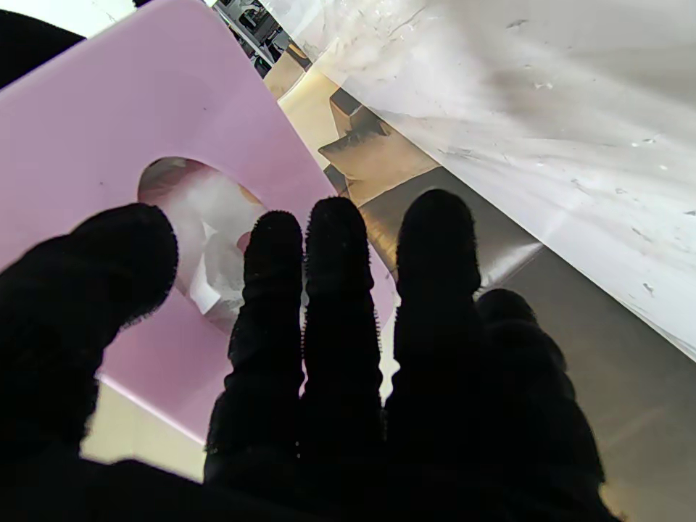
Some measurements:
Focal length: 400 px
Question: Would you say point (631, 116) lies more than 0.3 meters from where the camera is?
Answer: No

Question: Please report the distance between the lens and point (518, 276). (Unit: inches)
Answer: Approximately 19.4 inches

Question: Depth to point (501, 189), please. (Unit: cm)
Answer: Approximately 42.8 centimeters

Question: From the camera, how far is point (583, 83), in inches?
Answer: Approximately 6.7 inches

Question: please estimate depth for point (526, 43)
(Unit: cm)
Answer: Approximately 18.0 centimeters

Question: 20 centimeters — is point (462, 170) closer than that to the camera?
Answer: No

